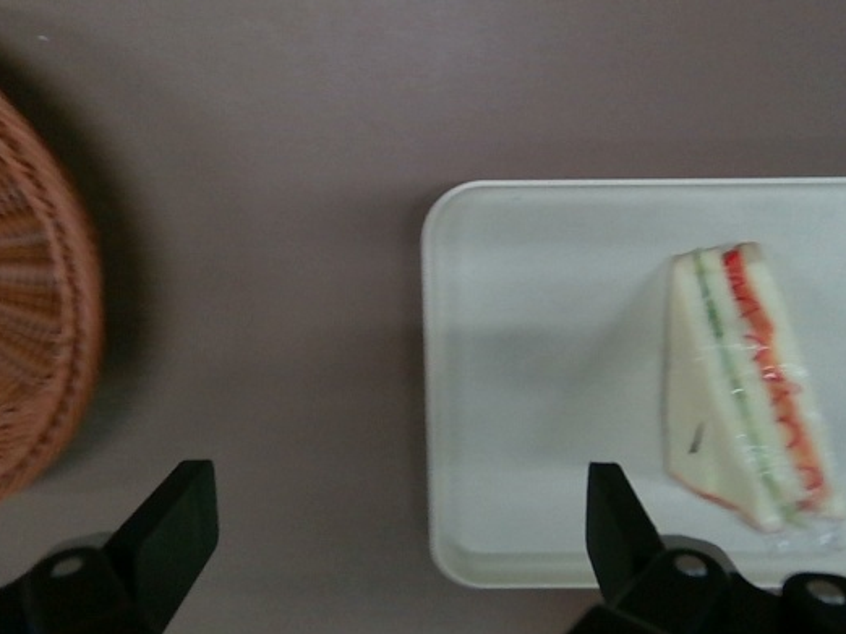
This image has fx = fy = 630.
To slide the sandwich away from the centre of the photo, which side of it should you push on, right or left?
left
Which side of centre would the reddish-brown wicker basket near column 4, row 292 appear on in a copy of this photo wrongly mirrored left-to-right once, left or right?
right
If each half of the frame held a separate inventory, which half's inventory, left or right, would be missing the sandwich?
left
